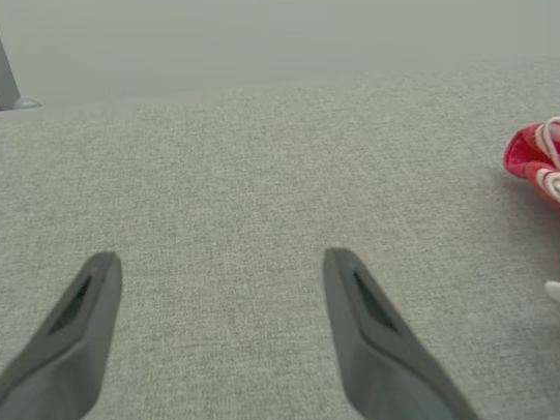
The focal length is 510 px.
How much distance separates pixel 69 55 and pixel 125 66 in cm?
6.9

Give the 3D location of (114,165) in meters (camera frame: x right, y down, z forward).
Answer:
(-0.088, -0.024, 0.264)

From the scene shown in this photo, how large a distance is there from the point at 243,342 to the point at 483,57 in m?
0.626

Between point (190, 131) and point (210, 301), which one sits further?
point (190, 131)

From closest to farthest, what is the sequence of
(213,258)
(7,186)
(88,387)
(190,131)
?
(88,387) < (213,258) < (7,186) < (190,131)

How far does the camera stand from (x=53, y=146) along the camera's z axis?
0.284m

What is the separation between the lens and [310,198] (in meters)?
0.240

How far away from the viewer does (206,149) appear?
27.6 centimetres

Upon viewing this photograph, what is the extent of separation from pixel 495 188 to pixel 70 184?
0.202 m

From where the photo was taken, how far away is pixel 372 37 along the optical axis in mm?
653

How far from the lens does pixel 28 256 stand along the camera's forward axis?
0.205m

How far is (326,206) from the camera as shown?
236mm

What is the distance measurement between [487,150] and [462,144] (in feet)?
0.039

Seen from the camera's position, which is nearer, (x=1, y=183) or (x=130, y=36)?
(x=1, y=183)

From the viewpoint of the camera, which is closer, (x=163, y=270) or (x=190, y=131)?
(x=163, y=270)

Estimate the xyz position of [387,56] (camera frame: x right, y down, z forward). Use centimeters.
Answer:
(13.2, -19.1, 67.1)

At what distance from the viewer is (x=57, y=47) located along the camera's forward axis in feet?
1.948

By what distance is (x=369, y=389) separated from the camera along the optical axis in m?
0.086

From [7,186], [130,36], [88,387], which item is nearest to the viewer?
[88,387]

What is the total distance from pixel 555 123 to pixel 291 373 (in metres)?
0.144

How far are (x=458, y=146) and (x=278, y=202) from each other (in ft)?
0.339

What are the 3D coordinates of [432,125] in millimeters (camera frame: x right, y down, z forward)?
(82, -46, 299)

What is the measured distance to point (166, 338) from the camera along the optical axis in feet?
0.577
